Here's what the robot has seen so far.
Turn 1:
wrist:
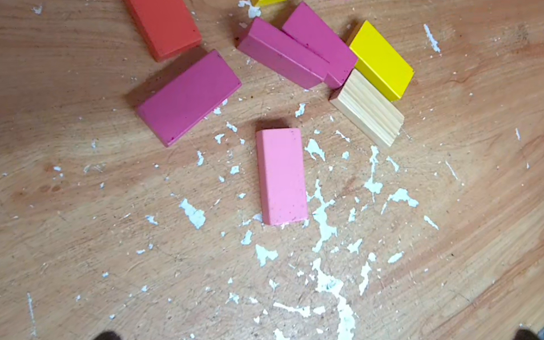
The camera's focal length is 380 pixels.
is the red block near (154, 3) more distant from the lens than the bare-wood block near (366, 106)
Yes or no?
no

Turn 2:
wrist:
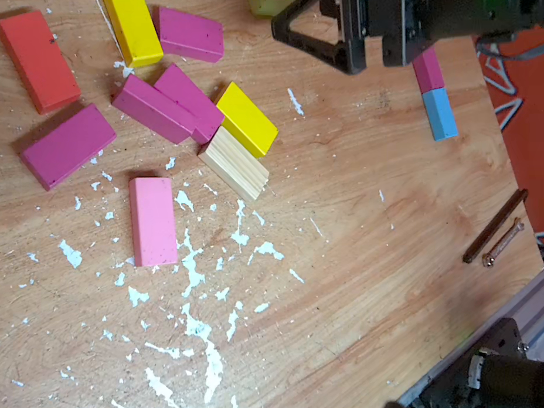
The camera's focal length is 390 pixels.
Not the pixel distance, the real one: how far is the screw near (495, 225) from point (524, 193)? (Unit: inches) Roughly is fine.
4 in

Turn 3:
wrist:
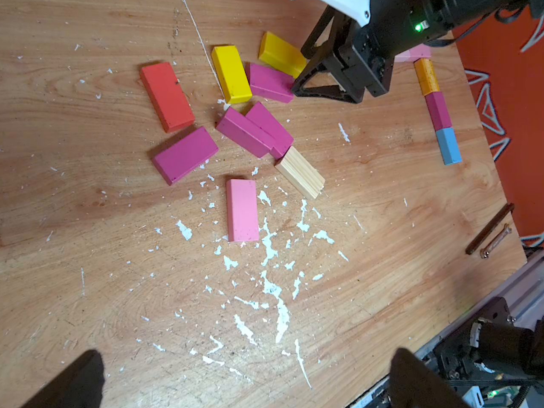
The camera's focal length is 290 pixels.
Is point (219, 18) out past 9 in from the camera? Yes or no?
yes

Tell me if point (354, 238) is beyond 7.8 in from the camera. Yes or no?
yes

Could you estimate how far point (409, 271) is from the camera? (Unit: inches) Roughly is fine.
17 in

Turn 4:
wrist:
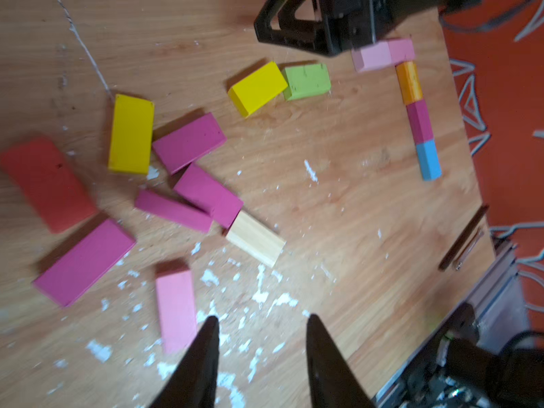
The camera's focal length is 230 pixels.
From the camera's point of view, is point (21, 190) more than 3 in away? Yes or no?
yes

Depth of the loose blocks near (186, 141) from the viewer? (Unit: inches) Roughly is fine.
8 in

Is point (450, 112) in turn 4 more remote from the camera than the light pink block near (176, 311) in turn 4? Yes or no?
yes

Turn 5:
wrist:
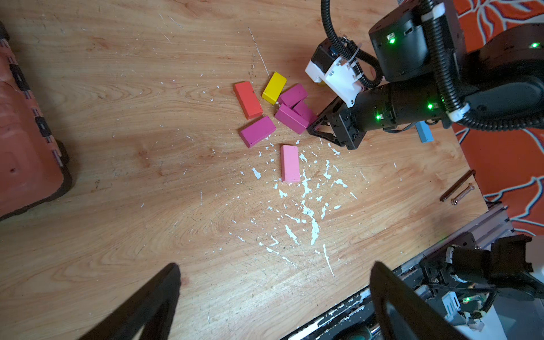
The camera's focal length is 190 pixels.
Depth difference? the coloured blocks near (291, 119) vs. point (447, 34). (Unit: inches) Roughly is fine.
7 in

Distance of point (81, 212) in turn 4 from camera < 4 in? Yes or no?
no

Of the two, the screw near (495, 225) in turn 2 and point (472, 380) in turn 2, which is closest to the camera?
point (472, 380) in turn 2

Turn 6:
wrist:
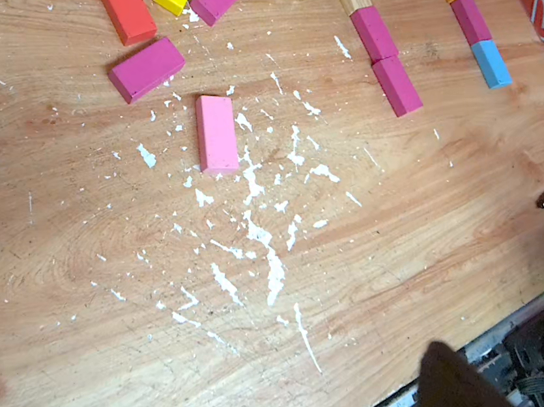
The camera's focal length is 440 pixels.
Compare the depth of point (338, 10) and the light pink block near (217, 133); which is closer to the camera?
the light pink block near (217, 133)

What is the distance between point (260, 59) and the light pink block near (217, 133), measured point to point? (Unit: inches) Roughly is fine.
4 in

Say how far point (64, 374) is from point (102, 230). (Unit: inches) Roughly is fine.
3 in

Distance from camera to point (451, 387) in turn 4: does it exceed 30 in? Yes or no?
no

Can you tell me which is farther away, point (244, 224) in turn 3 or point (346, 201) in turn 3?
point (346, 201) in turn 3

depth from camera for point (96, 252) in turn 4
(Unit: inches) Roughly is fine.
6 in

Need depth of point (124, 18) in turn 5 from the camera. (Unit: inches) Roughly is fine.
12 in

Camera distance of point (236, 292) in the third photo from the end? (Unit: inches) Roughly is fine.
9 in

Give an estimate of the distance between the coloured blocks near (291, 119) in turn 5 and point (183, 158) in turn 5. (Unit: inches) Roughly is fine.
7 in

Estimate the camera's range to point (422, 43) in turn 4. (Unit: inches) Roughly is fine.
15 in

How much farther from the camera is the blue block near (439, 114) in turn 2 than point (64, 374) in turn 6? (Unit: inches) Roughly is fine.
10 in

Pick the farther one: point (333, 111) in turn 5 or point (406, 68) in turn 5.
point (333, 111) in turn 5

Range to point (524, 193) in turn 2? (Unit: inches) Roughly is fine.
25 in

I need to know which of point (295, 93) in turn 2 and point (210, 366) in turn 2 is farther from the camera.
point (295, 93) in turn 2

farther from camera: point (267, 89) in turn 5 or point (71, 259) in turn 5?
point (267, 89) in turn 5

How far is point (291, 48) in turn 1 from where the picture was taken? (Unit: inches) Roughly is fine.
10 in

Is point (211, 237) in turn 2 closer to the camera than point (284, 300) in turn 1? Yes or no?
no

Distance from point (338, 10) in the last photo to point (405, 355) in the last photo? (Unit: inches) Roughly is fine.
13 in

